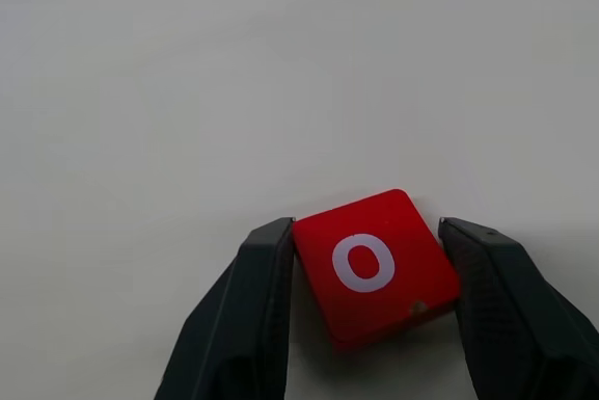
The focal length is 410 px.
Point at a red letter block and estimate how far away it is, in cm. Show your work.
Location: (375, 266)
Edge pixels: (312, 290), (436, 240)
Apparent size = √((436 − 312)² + (290 − 240)²) = 134 px
True size ≈ 3.1 cm
Depth = focal length × true size / apparent size = 410 × 3.1 / 134 = 9.5 cm
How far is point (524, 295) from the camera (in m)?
0.066
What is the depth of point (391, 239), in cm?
9.7
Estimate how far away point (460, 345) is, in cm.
9.5
